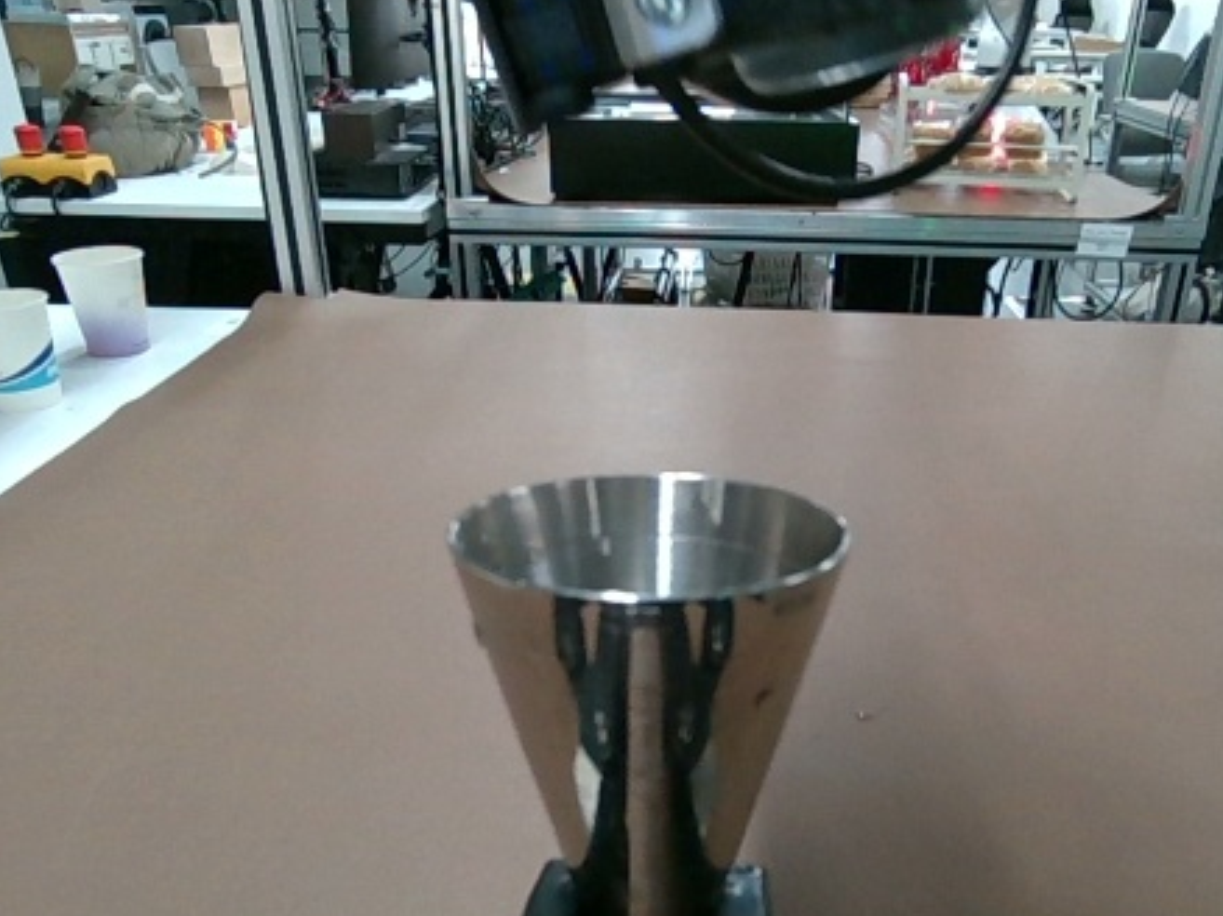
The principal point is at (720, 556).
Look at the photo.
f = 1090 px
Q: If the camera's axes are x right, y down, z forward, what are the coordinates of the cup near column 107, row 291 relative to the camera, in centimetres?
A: (-55.5, -24.0, 97.3)
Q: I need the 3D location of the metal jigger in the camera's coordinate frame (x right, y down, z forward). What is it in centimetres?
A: (-0.7, 0.5, 10.5)
